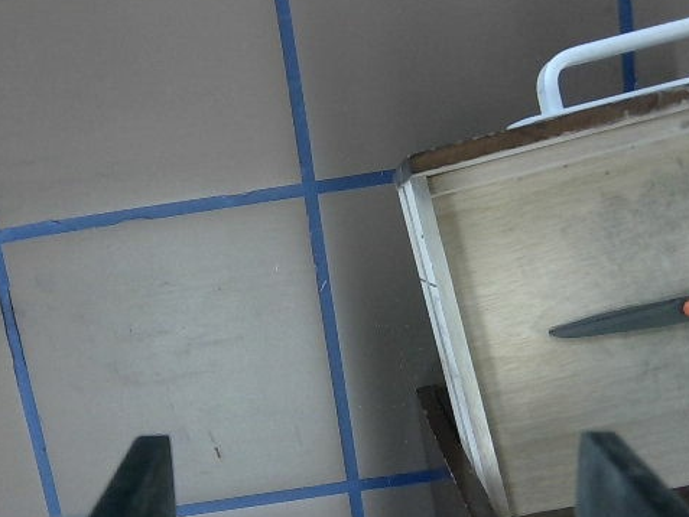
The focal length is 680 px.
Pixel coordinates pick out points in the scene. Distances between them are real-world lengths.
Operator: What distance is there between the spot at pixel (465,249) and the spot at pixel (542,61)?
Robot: Approx. 18.3 cm
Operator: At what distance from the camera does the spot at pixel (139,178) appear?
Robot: Approx. 49.4 cm
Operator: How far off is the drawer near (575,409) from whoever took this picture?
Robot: Approx. 39.6 cm
